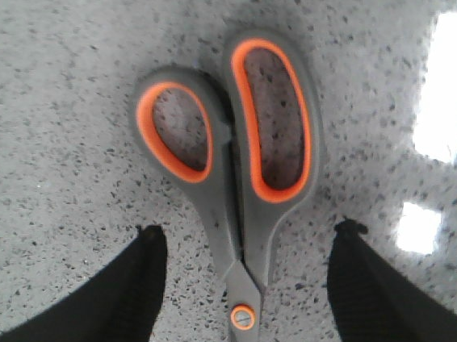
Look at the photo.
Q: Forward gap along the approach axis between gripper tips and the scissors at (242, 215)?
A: 0.051 m.
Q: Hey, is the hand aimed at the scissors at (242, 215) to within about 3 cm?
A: Yes.
